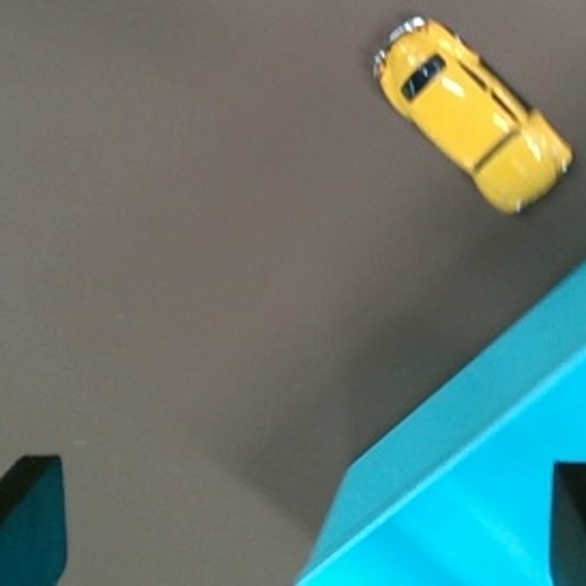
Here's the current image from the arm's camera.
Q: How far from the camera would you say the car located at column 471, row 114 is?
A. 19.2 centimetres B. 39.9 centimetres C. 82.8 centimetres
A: B
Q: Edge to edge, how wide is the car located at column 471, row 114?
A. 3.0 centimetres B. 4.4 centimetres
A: B
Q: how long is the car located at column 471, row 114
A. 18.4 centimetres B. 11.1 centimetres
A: B
